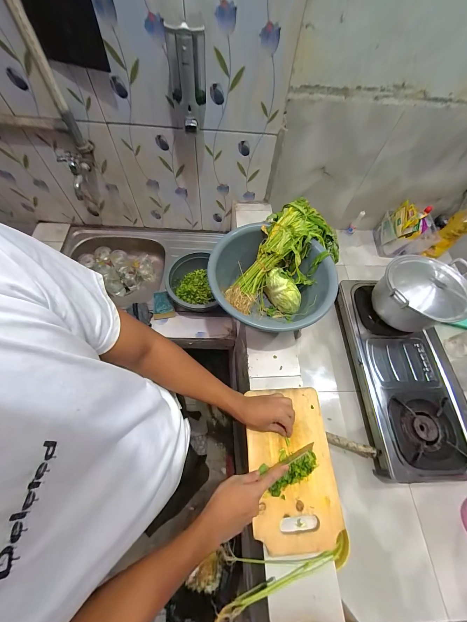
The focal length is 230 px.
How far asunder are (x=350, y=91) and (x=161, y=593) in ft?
4.13

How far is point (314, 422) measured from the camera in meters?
0.54

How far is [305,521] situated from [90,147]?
3.629 ft

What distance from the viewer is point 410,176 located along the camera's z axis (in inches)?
40.02

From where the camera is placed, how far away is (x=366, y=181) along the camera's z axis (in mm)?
1047

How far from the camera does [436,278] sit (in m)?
0.74

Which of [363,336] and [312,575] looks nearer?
[312,575]

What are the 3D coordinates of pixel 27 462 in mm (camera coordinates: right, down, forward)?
(-154, 113, 174)

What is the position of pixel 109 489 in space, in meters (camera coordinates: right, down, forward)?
(-0.132, 0.190, 0.249)

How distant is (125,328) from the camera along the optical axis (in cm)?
36.4

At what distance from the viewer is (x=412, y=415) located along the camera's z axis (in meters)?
0.76

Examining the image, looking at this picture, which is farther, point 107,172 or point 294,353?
point 107,172

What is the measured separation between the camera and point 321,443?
0.52 meters

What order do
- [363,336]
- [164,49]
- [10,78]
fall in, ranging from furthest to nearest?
[363,336] > [10,78] > [164,49]

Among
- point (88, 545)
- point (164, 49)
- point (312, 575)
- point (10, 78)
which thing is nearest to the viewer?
point (88, 545)

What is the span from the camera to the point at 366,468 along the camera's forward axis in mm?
782

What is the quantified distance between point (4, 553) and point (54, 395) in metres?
0.10

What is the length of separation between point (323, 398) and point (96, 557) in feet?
2.72

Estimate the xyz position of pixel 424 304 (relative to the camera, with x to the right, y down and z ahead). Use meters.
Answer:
(0.621, -0.022, 0.762)

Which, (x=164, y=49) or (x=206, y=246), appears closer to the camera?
(x=164, y=49)

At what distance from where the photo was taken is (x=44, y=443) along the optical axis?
0.19 meters

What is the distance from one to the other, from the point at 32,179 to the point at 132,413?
38.11 inches

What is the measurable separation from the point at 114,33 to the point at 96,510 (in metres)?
0.84
